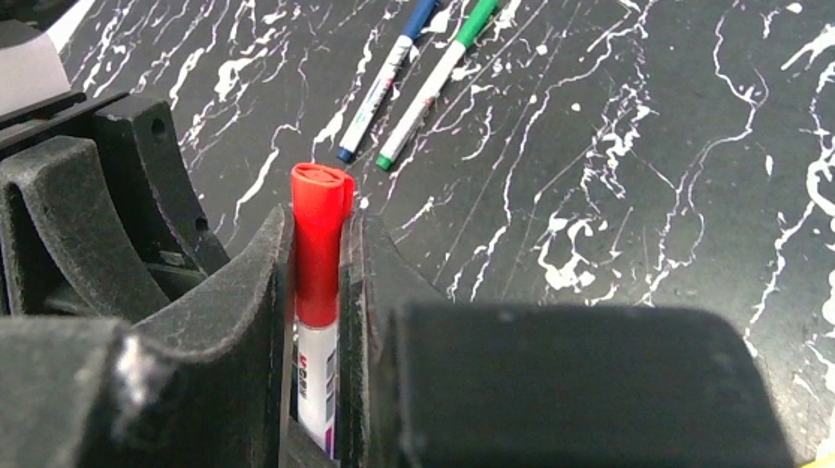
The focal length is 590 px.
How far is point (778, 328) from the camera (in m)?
0.27
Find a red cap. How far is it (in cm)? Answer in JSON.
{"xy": [320, 187], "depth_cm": 12.7}
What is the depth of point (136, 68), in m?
0.56
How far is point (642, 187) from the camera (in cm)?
31.8
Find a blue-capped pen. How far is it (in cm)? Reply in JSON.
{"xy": [427, 0], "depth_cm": 42.7}
